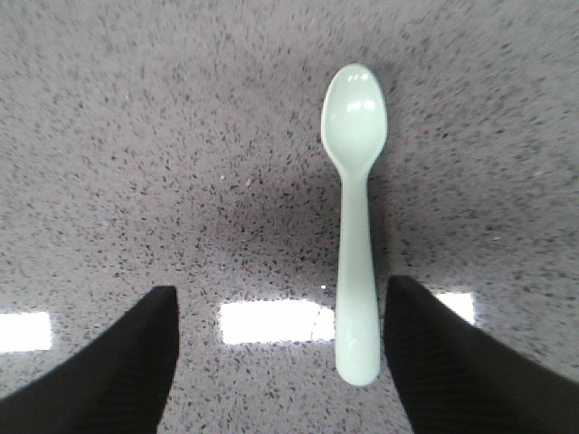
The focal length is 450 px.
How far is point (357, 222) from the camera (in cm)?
22.3
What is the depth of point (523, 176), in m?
0.22
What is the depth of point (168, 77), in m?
0.26
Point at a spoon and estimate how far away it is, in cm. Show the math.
Location: (355, 122)
Edge pixels: (354, 64), (354, 384)
Apparent size = 384 - 64 = 320 px
Physical size: about 16.2 cm
Distance = focal length * physical size / apparent size = 450 * 16.2 / 320 = 22.8 cm
